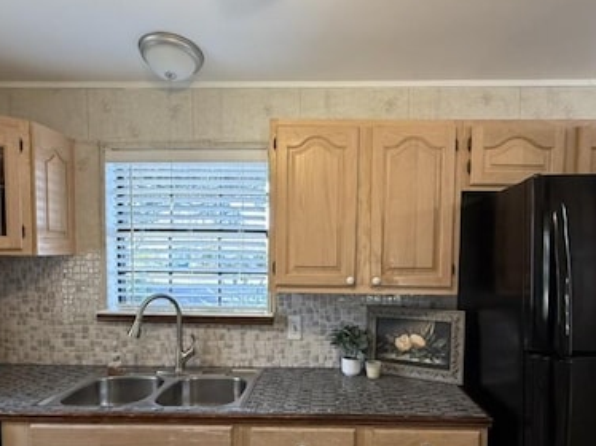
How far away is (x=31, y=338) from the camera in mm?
2266

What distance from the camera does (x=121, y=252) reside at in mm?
2316

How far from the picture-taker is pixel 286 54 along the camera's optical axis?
205 cm

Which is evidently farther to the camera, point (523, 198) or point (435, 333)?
point (435, 333)

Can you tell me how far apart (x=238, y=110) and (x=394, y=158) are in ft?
2.89

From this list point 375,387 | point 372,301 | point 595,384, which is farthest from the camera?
point 372,301

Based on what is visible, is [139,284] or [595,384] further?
[139,284]

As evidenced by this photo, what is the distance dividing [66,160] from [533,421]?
2.38 m

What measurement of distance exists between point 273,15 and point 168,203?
1.06 meters

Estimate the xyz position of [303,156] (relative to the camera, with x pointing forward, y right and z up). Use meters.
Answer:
(1.91, 0.03, 0.28)

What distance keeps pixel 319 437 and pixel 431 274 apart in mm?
840

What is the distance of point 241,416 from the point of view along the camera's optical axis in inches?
60.7

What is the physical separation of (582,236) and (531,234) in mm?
144

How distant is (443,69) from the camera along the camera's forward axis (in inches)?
82.9

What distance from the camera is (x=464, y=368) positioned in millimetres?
1860

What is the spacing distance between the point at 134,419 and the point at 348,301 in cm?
112

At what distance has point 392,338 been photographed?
2.01 m

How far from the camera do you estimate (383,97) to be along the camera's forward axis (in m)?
2.24

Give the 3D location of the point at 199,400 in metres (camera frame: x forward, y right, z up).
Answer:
(2.02, -0.48, -0.88)

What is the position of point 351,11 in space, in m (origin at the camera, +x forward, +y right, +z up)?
(1.76, 0.22, 0.81)

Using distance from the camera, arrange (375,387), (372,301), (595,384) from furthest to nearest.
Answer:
(372,301)
(375,387)
(595,384)

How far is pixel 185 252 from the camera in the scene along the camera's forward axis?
7.53 ft

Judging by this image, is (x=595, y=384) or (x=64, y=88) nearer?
(x=595, y=384)
